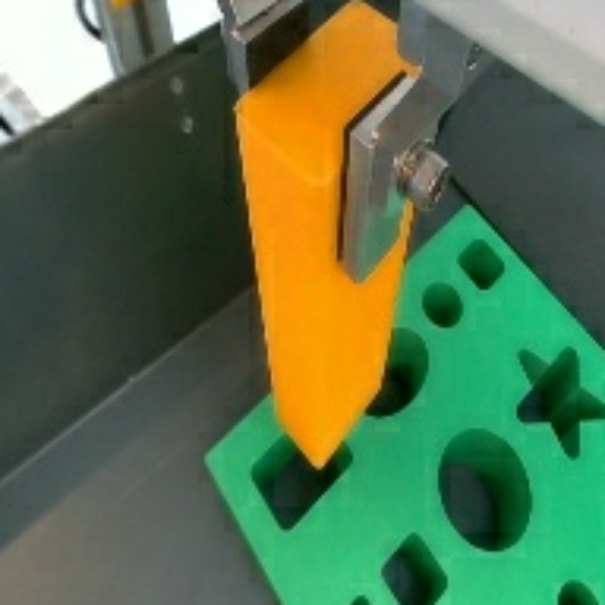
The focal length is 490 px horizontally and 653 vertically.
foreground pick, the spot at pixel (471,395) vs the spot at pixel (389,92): the spot at pixel (389,92)
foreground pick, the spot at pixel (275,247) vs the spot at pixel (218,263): the spot at pixel (275,247)
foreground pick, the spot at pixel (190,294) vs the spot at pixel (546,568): the spot at pixel (546,568)
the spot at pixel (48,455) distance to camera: 32.7 centimeters
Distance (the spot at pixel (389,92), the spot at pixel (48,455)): 30.4 centimeters
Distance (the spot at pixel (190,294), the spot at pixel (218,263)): 2.7 centimeters
